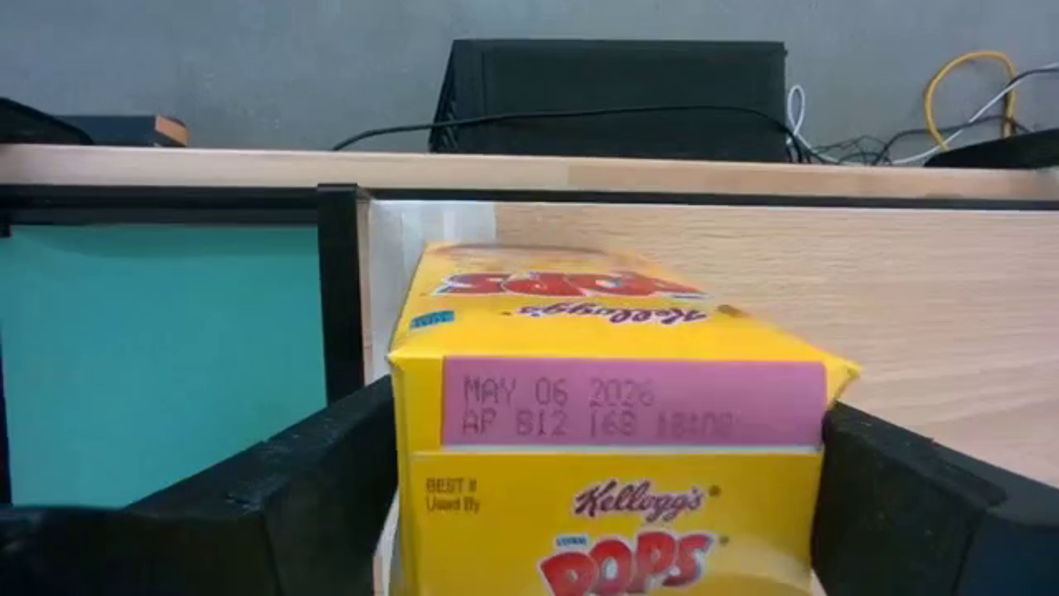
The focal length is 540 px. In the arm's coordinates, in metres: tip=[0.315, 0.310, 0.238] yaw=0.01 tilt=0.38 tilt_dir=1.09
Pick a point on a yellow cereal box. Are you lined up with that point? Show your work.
Yellow cereal box: at (613, 413)
Going straight down, the gripper lands at: (583, 397)
Error right in the picture ~ -0.003 m
Error up in the picture ~ 0.004 m
Picture right, in the arm's axes = (cos(yaw), sin(yaw)) = (cos(0.01), sin(0.01)) = (1.000, 0.010)
Picture up, in the arm's axes = (-sin(yaw), cos(yaw)) = (-0.010, 1.000)
Move = error right * picture right + error up * picture up = -0.003 * (1.000, 0.010) + 0.004 * (-0.010, 1.000) = (-0.003, 0.004) m
Target = tip + move = (0.315, 0.310) + (-0.003, 0.004) = (0.312, 0.314) m
Length of the move = sqrt((-0.003)**2 + 0.004**2) = 0.005 m
Lined up (within 0.02 m)? 0.005 < 0.02, so yes
